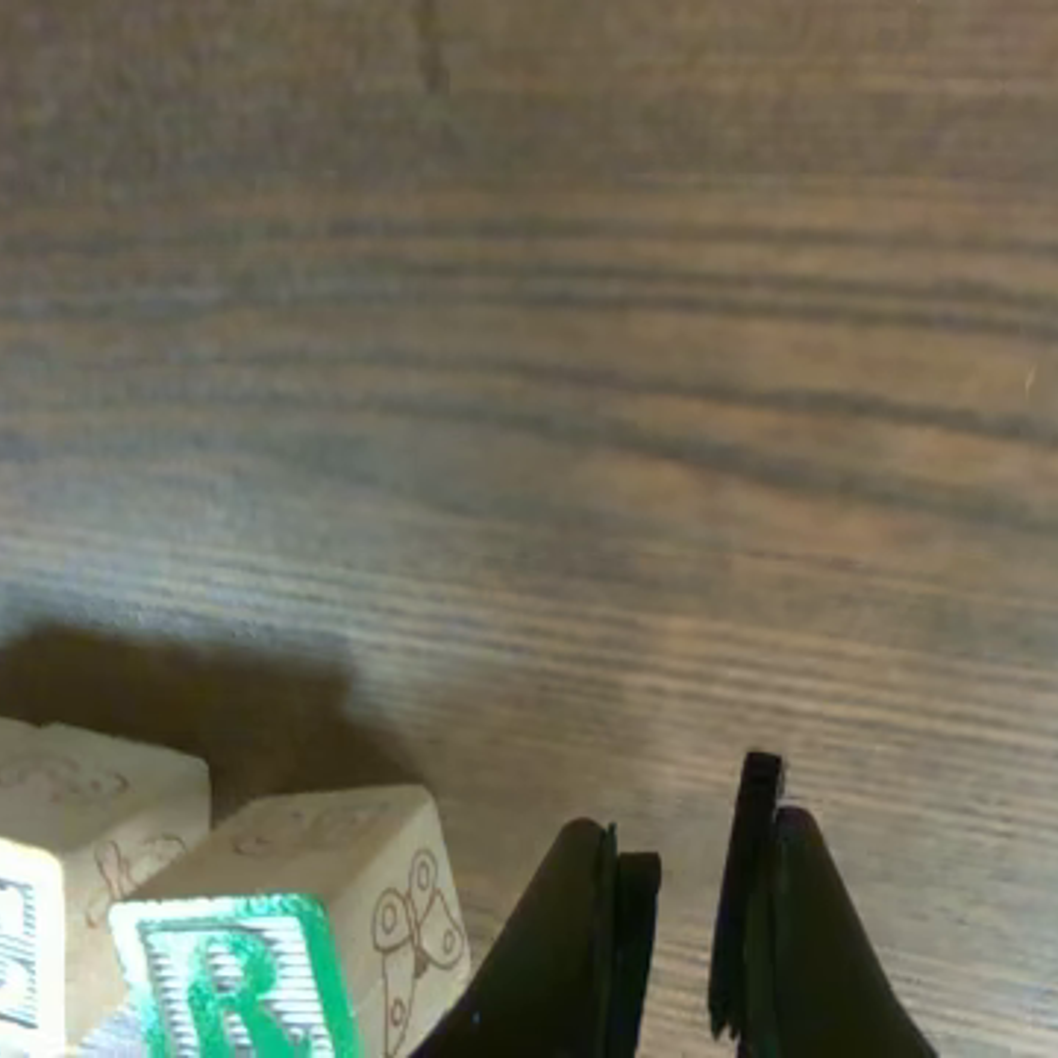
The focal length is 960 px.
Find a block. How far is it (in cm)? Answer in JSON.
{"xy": [292, 938], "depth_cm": 11.0}
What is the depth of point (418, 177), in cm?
12.2
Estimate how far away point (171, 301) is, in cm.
13.2
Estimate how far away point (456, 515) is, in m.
0.13
